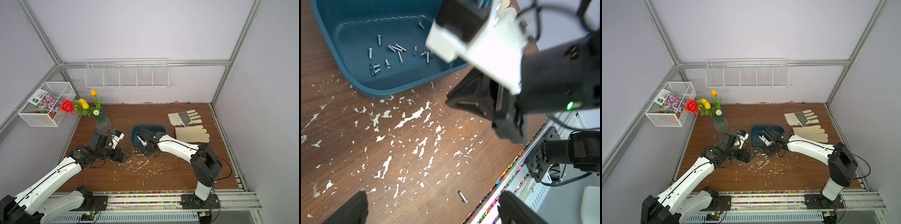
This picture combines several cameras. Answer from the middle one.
[request] how far ahead along the gripper direction is the dark teal storage box near column 334, row 51
Measure in millimeters.
[reply] 122 millimeters.
[request] Where do I need to move, side to side and up and down, to be pointing at the dark teal storage box near column 334, row 51, in millimeters?
[reply] 117 millimeters left / 81 millimeters up.
